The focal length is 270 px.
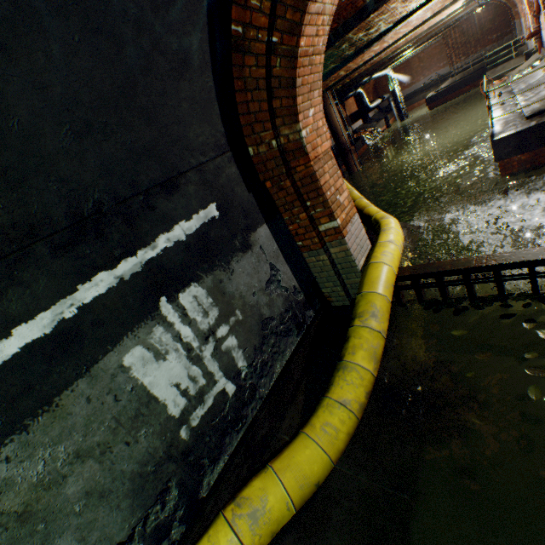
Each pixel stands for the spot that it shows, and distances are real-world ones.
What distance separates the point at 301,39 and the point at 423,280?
369cm

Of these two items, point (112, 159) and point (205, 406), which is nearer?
point (112, 159)

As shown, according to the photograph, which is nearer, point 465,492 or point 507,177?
point 465,492

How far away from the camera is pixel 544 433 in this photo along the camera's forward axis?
7.44ft

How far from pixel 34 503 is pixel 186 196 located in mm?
2492

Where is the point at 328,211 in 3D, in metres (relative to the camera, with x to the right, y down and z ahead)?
(0.73, -0.79, 3.55)

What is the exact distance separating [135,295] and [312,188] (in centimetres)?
240

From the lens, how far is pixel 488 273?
405cm

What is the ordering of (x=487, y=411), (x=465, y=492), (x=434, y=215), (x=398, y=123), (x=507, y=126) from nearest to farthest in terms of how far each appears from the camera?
(x=465, y=492) → (x=487, y=411) → (x=507, y=126) → (x=434, y=215) → (x=398, y=123)

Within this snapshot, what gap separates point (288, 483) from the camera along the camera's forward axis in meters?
2.32

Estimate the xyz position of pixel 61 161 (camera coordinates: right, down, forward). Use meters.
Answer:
(-1.42, -0.75, 1.83)

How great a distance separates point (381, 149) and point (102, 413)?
34.8 meters

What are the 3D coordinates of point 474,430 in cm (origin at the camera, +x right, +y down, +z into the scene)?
(187, 146, 253)

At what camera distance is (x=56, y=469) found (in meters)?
1.79

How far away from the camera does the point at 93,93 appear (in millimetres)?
1883

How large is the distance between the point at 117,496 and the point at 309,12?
4347mm

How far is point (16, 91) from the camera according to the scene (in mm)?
1554

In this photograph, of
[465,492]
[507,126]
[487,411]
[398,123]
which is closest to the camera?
[465,492]

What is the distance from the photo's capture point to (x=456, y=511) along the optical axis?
2.15 m

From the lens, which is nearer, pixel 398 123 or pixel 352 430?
pixel 352 430

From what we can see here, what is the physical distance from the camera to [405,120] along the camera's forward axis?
31.2m

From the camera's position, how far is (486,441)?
2.41 m

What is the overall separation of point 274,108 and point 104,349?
2.94 meters
